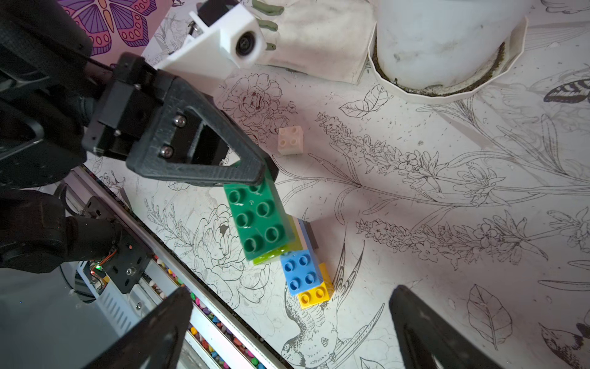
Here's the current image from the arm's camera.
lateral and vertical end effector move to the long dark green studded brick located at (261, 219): 0.02 m left; 0.01 m up.
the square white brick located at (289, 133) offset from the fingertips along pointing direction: 0.22 m.
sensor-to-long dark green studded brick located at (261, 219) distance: 0.14 m.
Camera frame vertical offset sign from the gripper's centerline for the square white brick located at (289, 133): Up.
